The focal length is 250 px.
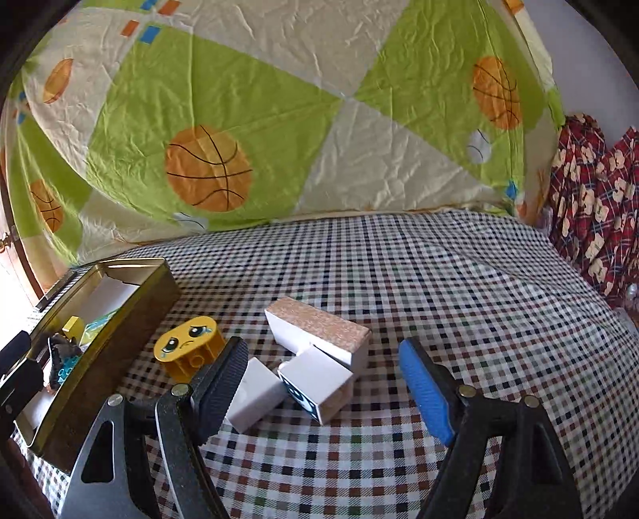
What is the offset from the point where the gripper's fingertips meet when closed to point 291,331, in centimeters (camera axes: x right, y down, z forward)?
(-2.4, 0.5, 4.3)

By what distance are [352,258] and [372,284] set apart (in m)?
0.06

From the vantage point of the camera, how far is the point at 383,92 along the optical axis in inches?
11.61

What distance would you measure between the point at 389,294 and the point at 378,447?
0.16m

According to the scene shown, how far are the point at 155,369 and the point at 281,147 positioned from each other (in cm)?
33.7

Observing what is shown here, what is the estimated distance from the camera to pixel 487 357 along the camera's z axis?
162mm

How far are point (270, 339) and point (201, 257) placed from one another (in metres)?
0.23

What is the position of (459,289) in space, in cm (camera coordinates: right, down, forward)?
(15.0, 1.6, 23.9)

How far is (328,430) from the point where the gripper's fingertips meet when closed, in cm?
6.4

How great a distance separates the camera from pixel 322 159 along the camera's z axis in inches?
13.86

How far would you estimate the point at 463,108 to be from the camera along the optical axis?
30.1cm

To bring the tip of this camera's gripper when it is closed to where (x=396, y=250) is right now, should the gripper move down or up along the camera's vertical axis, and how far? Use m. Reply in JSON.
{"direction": "up", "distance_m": 0.069}

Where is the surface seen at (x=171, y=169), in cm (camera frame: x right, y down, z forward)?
(-25.3, -17.8, 32.8)

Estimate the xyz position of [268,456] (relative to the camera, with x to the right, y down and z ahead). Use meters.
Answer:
(-0.034, 0.114, 0.120)

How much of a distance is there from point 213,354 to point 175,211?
32.4cm

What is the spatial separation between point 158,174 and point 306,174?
26.0 cm

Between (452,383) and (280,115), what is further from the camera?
(280,115)

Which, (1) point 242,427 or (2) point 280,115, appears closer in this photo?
(1) point 242,427

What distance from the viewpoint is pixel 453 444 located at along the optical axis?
0.05 m

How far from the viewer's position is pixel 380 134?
13.13 inches

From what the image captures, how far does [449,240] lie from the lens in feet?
1.06

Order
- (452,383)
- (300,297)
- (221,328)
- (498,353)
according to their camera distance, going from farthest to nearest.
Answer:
(300,297) → (221,328) → (498,353) → (452,383)

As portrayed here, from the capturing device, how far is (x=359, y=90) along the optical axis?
293 millimetres

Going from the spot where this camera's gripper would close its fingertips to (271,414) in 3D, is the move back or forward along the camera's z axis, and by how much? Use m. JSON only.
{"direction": "forward", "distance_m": 0.019}

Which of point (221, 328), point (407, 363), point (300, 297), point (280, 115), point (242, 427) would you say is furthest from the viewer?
point (280, 115)

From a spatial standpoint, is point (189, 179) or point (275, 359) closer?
point (275, 359)

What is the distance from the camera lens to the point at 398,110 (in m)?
0.31
